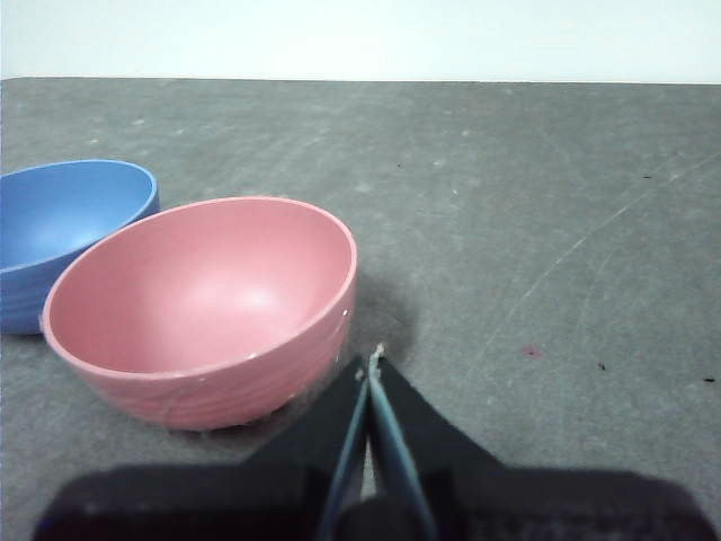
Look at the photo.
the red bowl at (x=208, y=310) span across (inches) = 5.5
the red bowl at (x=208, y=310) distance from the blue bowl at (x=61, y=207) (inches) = 6.5
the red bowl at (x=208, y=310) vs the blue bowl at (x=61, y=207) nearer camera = red bowl
